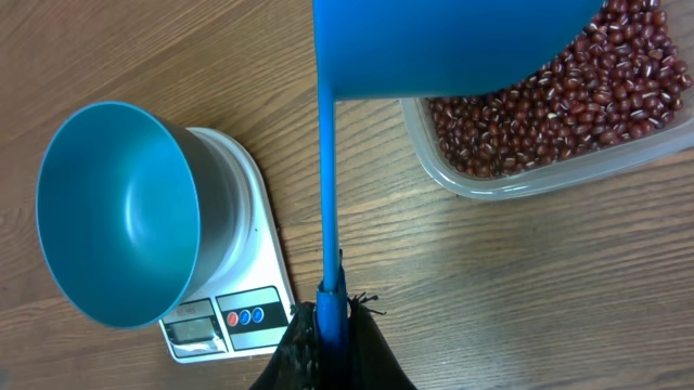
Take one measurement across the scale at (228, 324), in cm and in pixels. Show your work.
Physical span ≈ 19.8 cm
Edges: (220, 359), (249, 155)
Apparent span = √((249 - 220)² + (359 - 155)²) = 206 px
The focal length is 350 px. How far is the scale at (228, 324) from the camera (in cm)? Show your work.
Depth = focal length · physical span / apparent span = 350 · 19.8 / 206 = 33.6 cm
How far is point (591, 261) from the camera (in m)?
0.245
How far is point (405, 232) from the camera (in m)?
0.288
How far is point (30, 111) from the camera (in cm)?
43.7
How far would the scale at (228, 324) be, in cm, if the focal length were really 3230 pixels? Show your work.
Depth = focal length · physical span / apparent span = 3230 · 19.8 / 206 = 310.5 cm
